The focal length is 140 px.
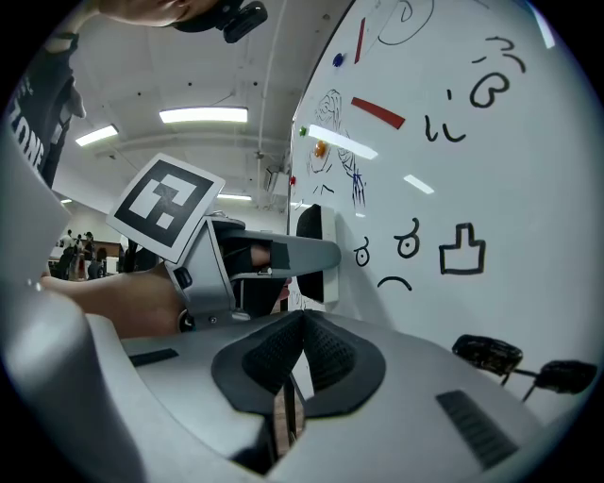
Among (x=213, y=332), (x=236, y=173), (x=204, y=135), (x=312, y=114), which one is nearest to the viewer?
(x=213, y=332)

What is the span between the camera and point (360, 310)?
11.9 cm

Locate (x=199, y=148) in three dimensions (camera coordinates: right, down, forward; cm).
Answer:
(-218.2, -194.1, 225.3)

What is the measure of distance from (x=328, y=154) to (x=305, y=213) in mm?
105

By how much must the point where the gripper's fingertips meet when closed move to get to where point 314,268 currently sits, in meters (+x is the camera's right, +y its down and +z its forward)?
(0.016, -0.030, 0.012)

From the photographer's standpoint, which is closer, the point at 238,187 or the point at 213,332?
the point at 213,332

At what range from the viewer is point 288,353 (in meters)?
0.084

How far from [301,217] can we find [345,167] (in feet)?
0.274

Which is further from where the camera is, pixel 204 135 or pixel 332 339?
pixel 204 135

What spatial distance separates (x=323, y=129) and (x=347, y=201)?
172 mm

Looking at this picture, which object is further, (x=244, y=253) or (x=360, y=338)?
(x=244, y=253)

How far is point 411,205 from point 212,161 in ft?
12.660

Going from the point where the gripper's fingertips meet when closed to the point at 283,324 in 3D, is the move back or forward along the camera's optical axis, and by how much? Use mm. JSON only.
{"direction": "back", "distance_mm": 22}

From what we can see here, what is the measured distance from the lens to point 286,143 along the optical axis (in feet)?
7.768

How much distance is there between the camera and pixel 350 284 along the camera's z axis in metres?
0.137

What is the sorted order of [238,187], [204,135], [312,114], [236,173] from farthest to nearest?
1. [238,187]
2. [236,173]
3. [204,135]
4. [312,114]

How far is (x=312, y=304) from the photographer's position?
221 mm

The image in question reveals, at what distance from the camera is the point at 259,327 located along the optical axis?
77 millimetres

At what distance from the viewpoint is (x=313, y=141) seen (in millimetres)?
259

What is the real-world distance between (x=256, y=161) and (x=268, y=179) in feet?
1.626

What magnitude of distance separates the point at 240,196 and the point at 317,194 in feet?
14.121

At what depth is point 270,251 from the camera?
0.329 ft

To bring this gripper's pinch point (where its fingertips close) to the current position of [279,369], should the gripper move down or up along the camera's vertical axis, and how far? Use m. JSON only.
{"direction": "down", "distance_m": 0.031}

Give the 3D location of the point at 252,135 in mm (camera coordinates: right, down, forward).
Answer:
(-954, -1956, 2175)

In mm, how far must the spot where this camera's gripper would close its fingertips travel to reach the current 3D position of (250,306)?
69

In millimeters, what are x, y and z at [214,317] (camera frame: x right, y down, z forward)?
(-61, 52, 80)

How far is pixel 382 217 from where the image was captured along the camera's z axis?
10.4 centimetres
